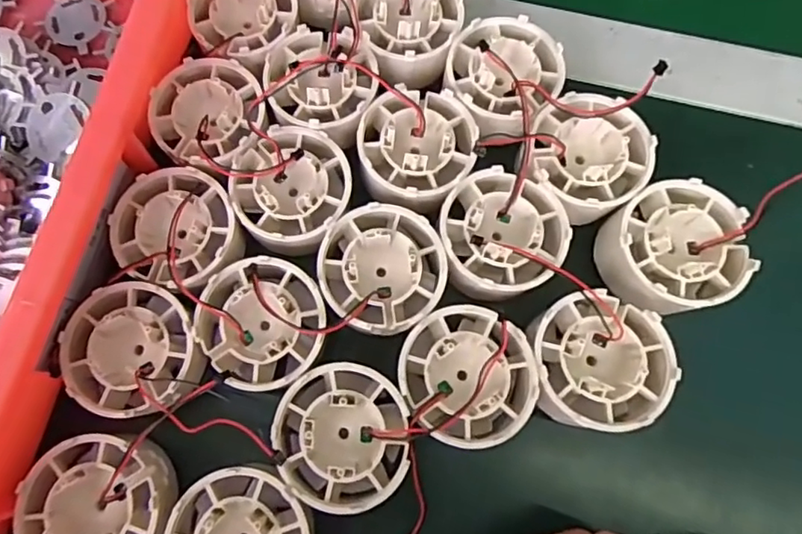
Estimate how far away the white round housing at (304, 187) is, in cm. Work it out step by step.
Edges: (291, 126), (291, 256)
True span ≈ 5.9 cm
Span in the image = 256 − 126 = 130 px
Focal length ≈ 590 px
Distance from the camera = focal length × true span / span in the image = 590 × 5.9 / 130 = 26.8 cm
